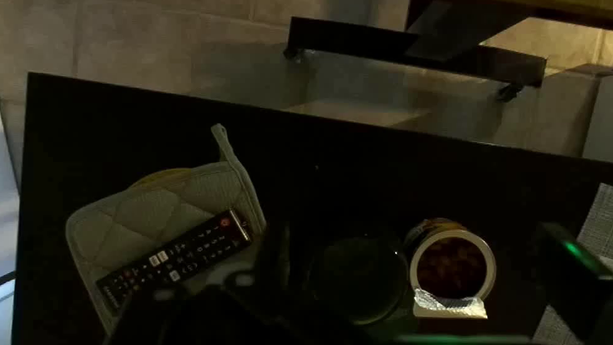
Input: Is distance camera to the point at (574, 185) smaller than 1000mm?
Output: Yes
Input: How far from the camera would you say the point at (569, 169) is?
Output: Somewhere near 509mm.
Input: distance camera the point at (206, 164)
Output: 522mm.
Input: What's the depth of the point at (156, 234) in this frame?
Output: The camera is 526mm from the point at (156, 234).
Input: please estimate depth for the point at (183, 257)
Output: About 502mm.
Input: depth of the point at (60, 200)
Output: I'd estimate 543mm.
Input: How much distance separates the camera from the point at (524, 316)?
Output: Close to 516mm.
